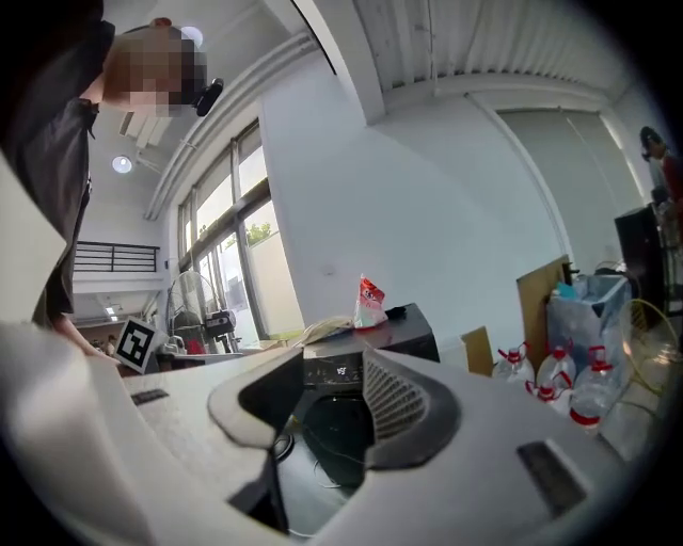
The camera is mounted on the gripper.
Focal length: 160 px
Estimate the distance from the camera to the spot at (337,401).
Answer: Roughly 446 mm from the viewpoint.
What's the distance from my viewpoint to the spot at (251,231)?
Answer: Maybe 2115 mm.
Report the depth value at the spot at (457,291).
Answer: Estimated at 951 mm.
